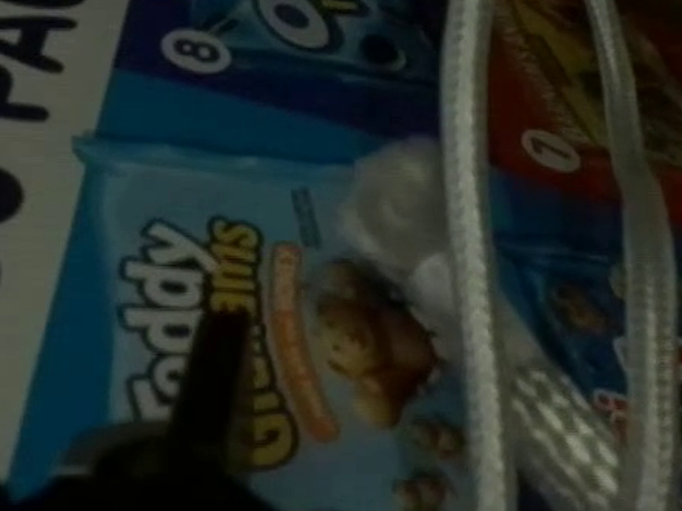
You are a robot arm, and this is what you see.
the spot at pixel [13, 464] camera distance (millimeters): 154
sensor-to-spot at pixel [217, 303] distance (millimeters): 183
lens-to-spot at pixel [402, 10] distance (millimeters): 271
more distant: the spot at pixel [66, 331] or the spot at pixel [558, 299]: spot at pixel [558, 299]
